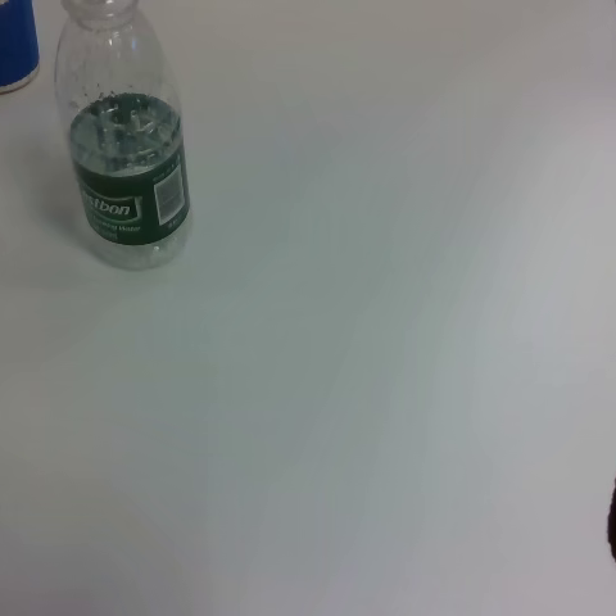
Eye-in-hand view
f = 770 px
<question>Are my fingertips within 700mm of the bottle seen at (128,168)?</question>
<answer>yes</answer>
